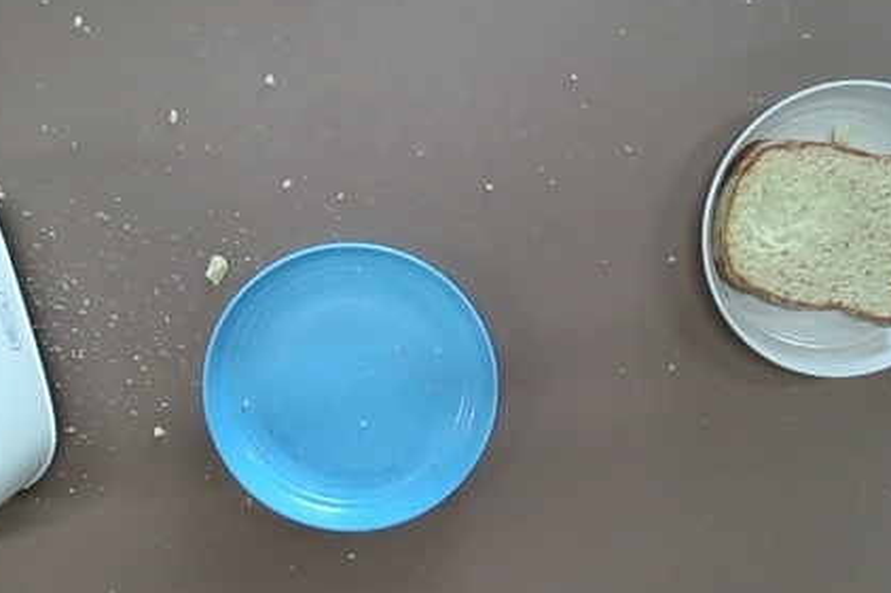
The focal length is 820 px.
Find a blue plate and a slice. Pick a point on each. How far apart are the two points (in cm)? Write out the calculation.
Blue plate: at (348, 358), depth ≈ 56.5 cm
Slice: at (820, 225), depth ≈ 54.7 cm
Gap across the image ≈ 33.0 cm
Depth gap = 56.5 - 54.7 = 1.8 cm
Straight-line distance = sqrt(gap across the image^2 + depth gap^2) = sqrt(33.0^2 + 1.8^2) = 33.0 cm
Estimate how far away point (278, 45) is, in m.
0.542
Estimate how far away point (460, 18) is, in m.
0.542
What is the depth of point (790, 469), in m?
0.588
